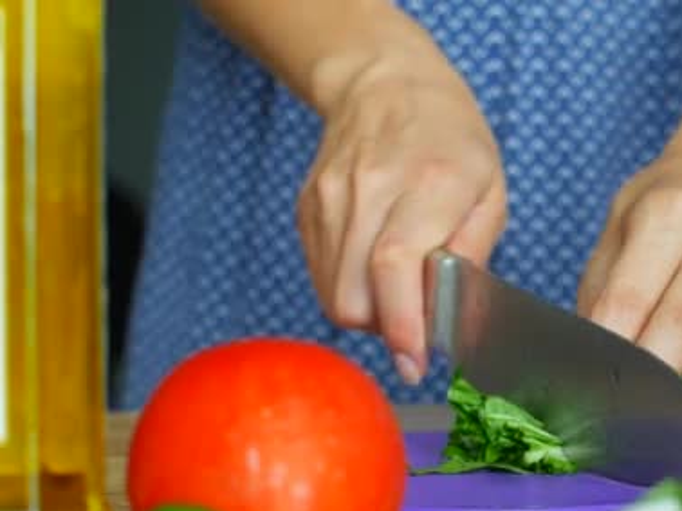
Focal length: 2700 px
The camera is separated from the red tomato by 946 mm.
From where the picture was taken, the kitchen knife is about 1177 mm away.
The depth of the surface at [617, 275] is 1274 mm.
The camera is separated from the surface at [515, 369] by 1208 mm.
